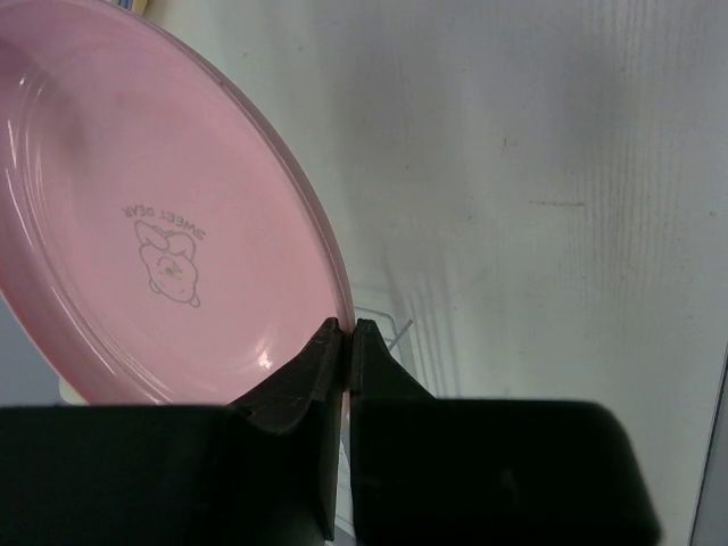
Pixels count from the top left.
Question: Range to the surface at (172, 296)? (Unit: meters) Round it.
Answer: 0.19

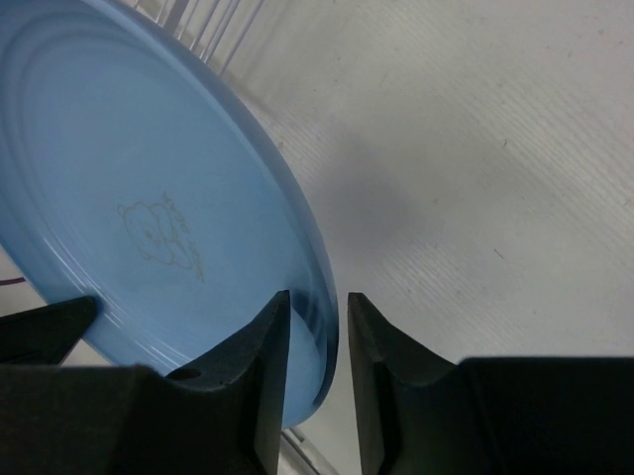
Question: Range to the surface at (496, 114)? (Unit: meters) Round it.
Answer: 0.28

